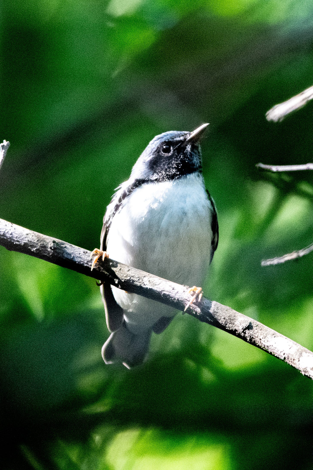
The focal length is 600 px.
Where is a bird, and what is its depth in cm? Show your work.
Pixel: (156, 238)
Edges: (124, 364), (184, 131)
Apparent size = √((184 - 124)² + (364 - 131)²) = 241 px
Actual size ≈ 10.0 cm
Depth = focal length · actual size / apparent size = 600 · 10.0 / 241 = 24.9 cm
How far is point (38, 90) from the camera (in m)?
0.263
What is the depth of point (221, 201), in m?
0.257
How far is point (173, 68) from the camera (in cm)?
26.7
